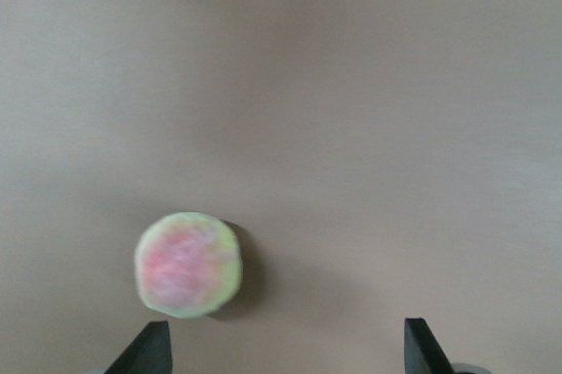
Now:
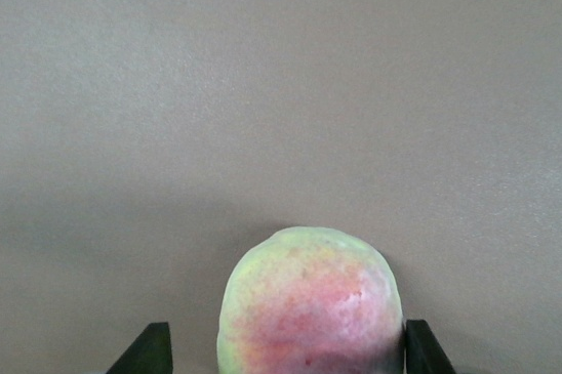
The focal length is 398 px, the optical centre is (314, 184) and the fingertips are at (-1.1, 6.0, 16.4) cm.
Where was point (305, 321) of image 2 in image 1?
[162, 254]
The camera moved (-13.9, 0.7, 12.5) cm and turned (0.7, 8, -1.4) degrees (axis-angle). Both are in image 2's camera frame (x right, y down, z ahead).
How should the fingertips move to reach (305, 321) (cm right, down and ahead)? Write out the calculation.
In image 1: (162, 254)
Lens distortion: small
With the camera's turn undone = (162, 254) rotated by (-0.7, -8, 1.4) degrees = (92, 259)
Disparity in x = 92 − 305 = -213 px
Pixels from centre = 92 − 314 = -222 px
Depth = (focal length × move right − pixels from centre × move ahead) / disparity = (398 × (-13.9) − (-222) × 12.5) / (-213) = (-5532.2 − (-2775)) / (-213) = -2757.2 / (-213) = 12.9 cm
Right of the camera = (x − centre x) × depth / focal length = (305 − 314) × 12.9 / 398 = -0.3 cm
Down from the camera = (y − centre y) × depth / focal length = (321 − 184) × 12.9 / 398 = 4.4 cm
Offset = (right, down, depth) − fingertips = (-0.3, 4.4, 12.9) − (-1.1, 6.0, 16.4) = (0.8, -1.6, -3.5) cm
If I closed now, would that point be between the fingertips? no
